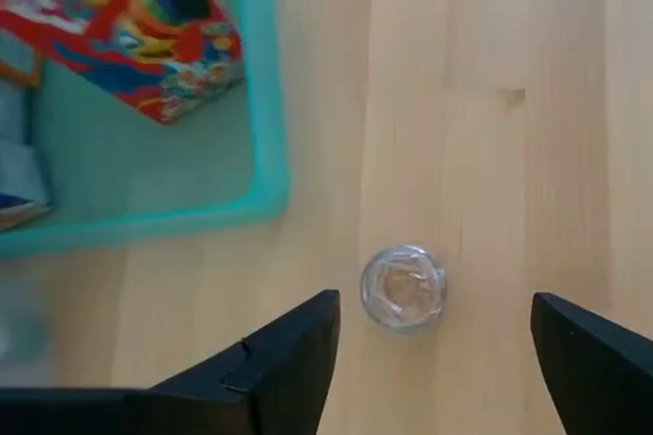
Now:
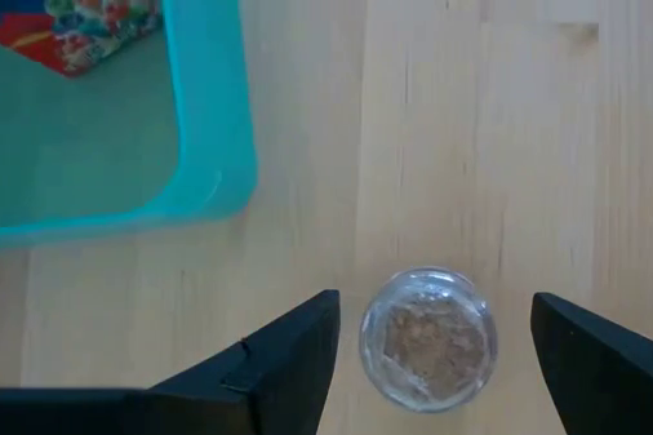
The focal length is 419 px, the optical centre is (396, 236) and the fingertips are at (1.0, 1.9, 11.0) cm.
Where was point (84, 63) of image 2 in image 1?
[175, 116]
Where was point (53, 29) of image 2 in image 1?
[162, 95]
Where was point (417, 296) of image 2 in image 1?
[397, 257]
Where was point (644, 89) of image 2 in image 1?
[556, 132]
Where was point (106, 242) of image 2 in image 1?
[185, 236]
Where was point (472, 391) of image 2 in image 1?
[431, 316]
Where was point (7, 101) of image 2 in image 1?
[118, 140]
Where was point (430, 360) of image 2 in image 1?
[405, 295]
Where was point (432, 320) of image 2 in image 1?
[406, 272]
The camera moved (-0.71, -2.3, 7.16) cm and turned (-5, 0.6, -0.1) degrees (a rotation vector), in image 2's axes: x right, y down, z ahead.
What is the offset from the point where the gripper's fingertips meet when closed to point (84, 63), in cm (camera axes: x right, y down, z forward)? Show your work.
Same point in image 1: (175, 116)
Lens distortion: small
With the camera's turn undone = (175, 116) rotated by (5, -0.6, 0.1) degrees = (163, 74)
Shift in x = 163 - 84 = 79 px
Pixels from centre = 163 - 396 = -233 px
Depth = (focal length × move right - pixels from centre × move ahead) / shift = (419 × (-0.71) - (-233) × 7.16) / 79 = (-297.49 - (-1668.28)) / 79 = 1370.79 / 79 = 17.4 cm
Right of the camera ≈ -13.2 cm
Down from the camera ≈ -7.2 cm
From the fingertips = (right, down, depth) - fingertips = (-13.2, -7.2, 17.4) - (1.0, 1.9, 11.0) = (-14.2, -9.1, 6.4) cm
If I closed now, would that point be between the fingertips? no
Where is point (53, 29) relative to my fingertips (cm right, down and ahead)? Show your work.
Same point in image 1: (162, 95)
Lens distortion: small
With the camera's turn undone = (162, 95) rotated by (5, -0.6, 0.1) degrees = (148, 52)
Shift in x = 148 - 53 = 95 px
Pixels from centre = 148 - 396 = -248 px
Depth = (focal length × move right - pixels from centre × move ahead) / shift = (419 × (-0.71) - (-248) × 7.16) / 95 = (-297.49 - (-1775.68)) / 95 = 1478.19 / 95 = 15.6 cm
Right of the camera ≈ -12.9 cm
Down from the camera ≈ -7.8 cm
From the fingertips = (right, down, depth) - fingertips = (-12.9, -7.8, 15.6) - (1.0, 1.9, 11.0) = (-13.9, -9.7, 4.6) cm
If I closed now, would that point be between the fingertips? no
